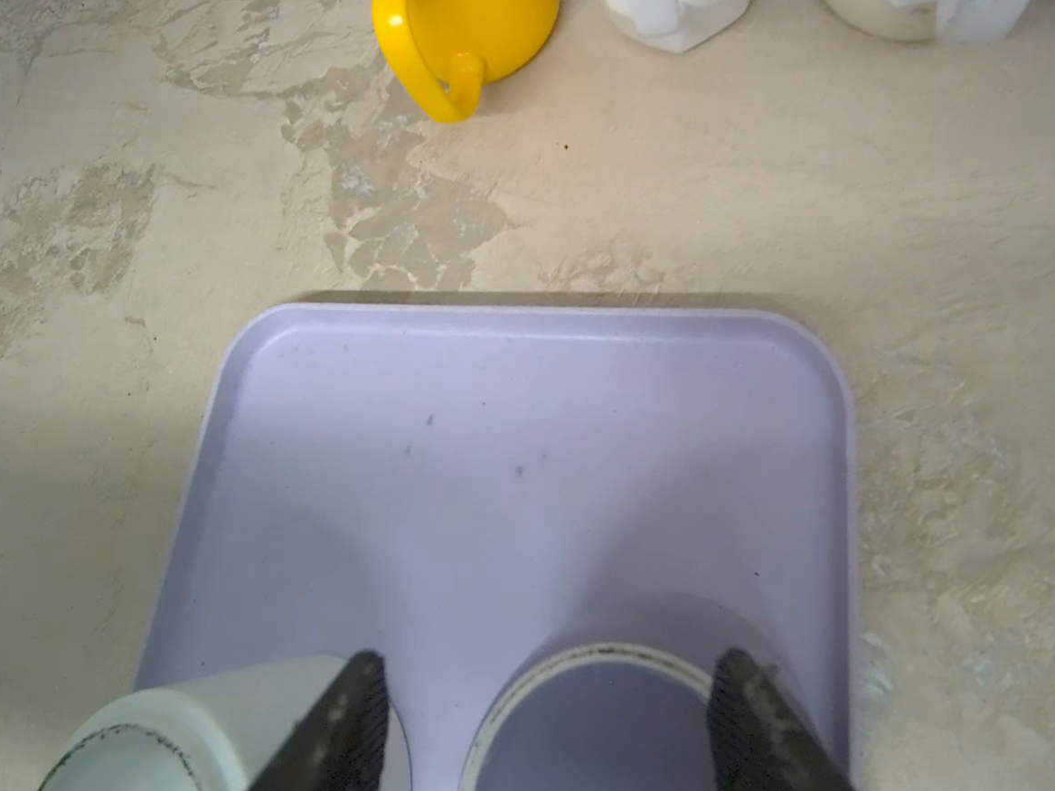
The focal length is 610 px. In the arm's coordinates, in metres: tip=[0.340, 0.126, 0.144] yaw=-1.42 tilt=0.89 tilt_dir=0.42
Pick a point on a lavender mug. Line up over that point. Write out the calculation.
Lavender mug: at (593, 770)
Spot straight below the gripper: (601, 669)
Error right in the image: about -0.004 m
Error up in the image: about -0.018 m
Image right, in the arm's axes = (cos(yaw), sin(yaw)) = (cos(-1.42), sin(-1.42)) = (0.150, -0.989)
Image up, in the arm's axes = (-sin(yaw), cos(yaw)) = (0.989, 0.150)
Move = error right * image right + error up * image up = -0.004 * (0.150, -0.989) + (-0.018) * (0.989, 0.150) = (-0.018, 0.001) m
New position = tip + move = (0.340, 0.126) + (-0.018, 0.001) = (0.322, 0.127) m
Length of the move = sqrt((-0.018)^2 + 0.001^2) = 0.018 m
Lined up to begin with (within 0.02 m)? 0.018 < 0.02, so yes
